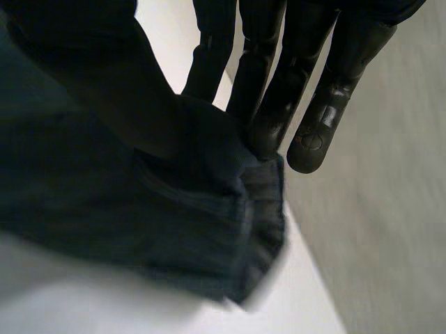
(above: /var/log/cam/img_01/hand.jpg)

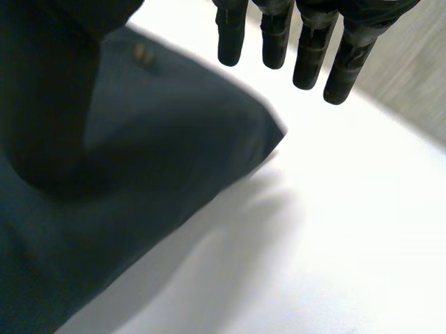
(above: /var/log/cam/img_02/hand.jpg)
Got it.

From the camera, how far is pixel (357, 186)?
40.2 centimetres.
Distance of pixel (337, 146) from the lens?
44.8 centimetres.
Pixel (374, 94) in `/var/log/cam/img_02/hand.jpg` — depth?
60.6 centimetres.
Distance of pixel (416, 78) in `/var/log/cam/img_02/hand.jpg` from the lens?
54.2 centimetres.
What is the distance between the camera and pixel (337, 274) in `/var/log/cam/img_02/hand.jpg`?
31.4 centimetres.
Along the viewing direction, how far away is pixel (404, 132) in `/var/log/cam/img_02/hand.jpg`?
53.3 centimetres.
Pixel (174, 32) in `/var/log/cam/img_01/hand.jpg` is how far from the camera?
59.8 centimetres.
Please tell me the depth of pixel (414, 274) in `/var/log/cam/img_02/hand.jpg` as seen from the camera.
32.4 centimetres.
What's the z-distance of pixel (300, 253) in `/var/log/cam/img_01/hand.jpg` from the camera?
61.8 centimetres.
